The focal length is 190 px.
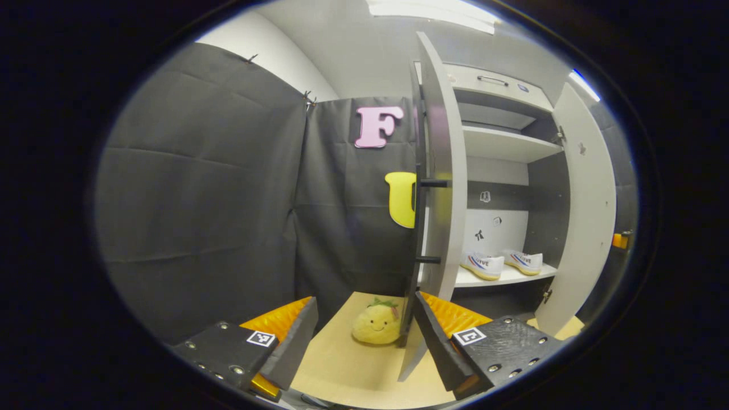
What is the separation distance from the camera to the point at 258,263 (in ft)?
2.328

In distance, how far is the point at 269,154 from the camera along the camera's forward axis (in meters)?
0.789

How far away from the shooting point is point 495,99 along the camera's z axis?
39.3 centimetres

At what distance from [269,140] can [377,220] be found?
750 mm

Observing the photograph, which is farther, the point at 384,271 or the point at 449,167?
the point at 384,271

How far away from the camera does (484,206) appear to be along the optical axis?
24.99 inches

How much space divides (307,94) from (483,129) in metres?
1.237

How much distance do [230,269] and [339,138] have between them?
3.205 ft

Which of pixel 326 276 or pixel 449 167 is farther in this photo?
pixel 326 276

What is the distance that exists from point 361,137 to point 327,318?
1327 mm

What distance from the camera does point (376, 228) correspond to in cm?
97.1

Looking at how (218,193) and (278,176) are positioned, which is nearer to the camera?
(218,193)

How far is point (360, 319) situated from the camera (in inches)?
23.53

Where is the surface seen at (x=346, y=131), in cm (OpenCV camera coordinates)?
(-10.9, -52.9, 102.1)

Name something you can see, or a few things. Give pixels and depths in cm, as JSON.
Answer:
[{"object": "yellow plush toy", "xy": [376, 326], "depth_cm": 55.6}, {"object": "grey shoe cabinet", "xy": [501, 145], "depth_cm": 45.9}]

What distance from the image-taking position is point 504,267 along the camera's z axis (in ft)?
1.560

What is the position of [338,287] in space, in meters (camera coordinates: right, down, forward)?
(-0.156, 0.536, 0.976)

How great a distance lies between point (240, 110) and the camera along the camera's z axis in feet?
1.894
